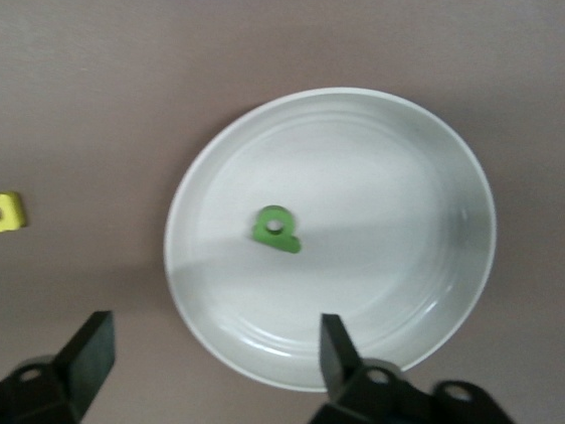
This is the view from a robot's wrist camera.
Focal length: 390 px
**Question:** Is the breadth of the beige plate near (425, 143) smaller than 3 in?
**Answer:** No.

